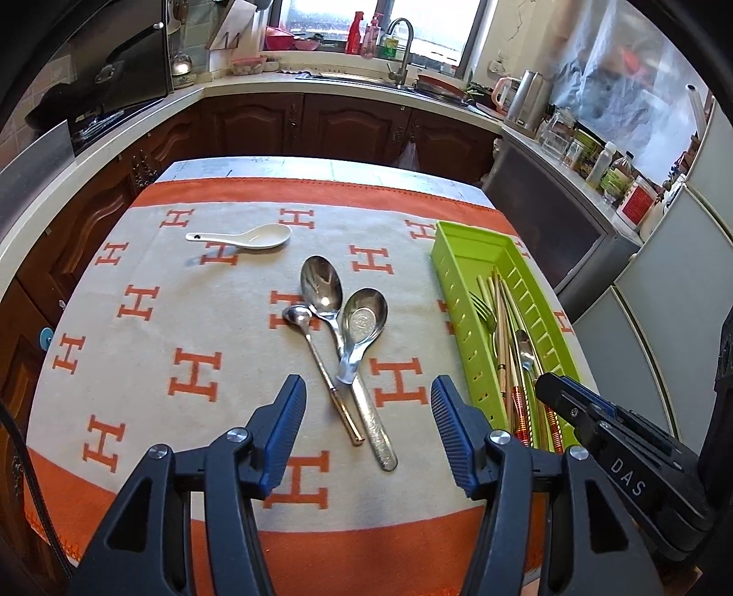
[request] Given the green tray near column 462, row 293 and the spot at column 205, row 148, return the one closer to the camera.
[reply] Should be the green tray near column 462, row 293.
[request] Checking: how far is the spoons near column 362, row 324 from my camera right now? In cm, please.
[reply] The camera is 26.2 cm from the spoons near column 362, row 324.
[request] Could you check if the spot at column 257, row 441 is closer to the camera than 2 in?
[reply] No.
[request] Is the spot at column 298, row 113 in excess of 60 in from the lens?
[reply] No.
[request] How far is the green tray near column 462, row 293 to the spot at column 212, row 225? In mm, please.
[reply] 312 mm
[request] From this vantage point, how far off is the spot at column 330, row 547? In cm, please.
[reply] The depth is 14.4 cm.
